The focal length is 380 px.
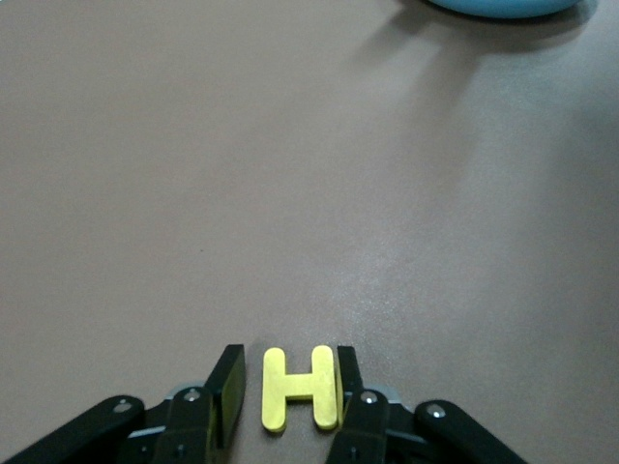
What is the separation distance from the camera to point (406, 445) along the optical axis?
0.345ft

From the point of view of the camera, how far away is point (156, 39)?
33.2 cm

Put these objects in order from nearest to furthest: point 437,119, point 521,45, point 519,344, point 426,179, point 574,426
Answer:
point 574,426
point 519,344
point 426,179
point 437,119
point 521,45

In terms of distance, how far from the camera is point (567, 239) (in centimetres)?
19.8

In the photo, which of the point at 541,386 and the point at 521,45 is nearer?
the point at 541,386

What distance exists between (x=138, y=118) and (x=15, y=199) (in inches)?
3.67

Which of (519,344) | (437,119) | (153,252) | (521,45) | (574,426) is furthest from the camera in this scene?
(521,45)

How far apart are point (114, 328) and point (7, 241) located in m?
0.09

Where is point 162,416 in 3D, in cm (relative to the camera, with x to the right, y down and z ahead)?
(-4.5, 5.5, 11.3)

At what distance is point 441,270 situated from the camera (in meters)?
0.19

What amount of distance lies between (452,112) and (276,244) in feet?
0.53

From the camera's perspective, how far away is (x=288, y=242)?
201 mm

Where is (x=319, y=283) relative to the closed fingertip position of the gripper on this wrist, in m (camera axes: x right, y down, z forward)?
(0.014, -0.039, 0.022)

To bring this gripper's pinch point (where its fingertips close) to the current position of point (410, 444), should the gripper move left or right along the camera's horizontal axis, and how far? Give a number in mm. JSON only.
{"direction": "right", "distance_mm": 38}

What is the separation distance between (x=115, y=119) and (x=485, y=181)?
253 millimetres

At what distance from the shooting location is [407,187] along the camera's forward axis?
0.22 m

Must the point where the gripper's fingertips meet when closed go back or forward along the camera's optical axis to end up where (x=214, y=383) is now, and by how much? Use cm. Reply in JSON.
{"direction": "back", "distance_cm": 3.6}

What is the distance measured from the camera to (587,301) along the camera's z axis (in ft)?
0.58

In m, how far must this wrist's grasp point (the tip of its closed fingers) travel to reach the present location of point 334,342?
0.03

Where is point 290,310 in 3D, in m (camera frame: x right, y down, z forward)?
(-0.010, 0.035, 0.178)

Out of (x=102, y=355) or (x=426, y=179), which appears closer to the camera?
(x=102, y=355)

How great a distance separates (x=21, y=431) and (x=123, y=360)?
0.04m

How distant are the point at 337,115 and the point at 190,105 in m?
0.11

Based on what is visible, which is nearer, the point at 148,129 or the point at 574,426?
the point at 574,426

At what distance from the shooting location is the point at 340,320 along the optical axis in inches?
6.87

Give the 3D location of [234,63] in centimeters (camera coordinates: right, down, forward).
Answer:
(-6.4, -14.2, 30.6)

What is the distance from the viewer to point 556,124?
9.96 inches
